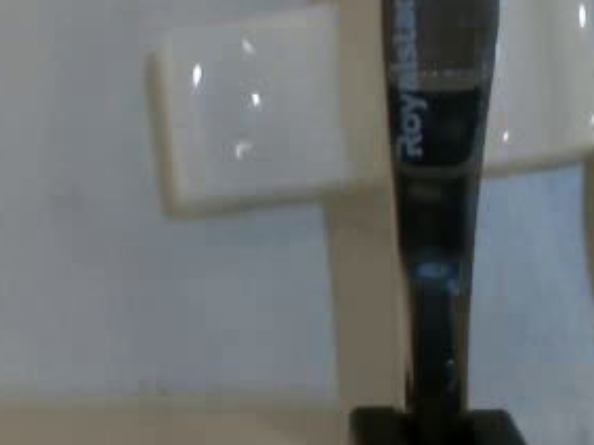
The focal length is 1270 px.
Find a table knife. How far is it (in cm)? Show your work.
Position in the image: (437, 13)
Endpoints: (389, 103), (488, 103)
Apparent size = 488 − 389 = 99 px
True size ≈ 1.2 cm
Distance = focal length × true size ÷ apparent size = 1270 × 1.2 ÷ 99 = 15.4 cm
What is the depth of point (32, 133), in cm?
23.9
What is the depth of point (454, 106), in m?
0.161
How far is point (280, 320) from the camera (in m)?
0.235
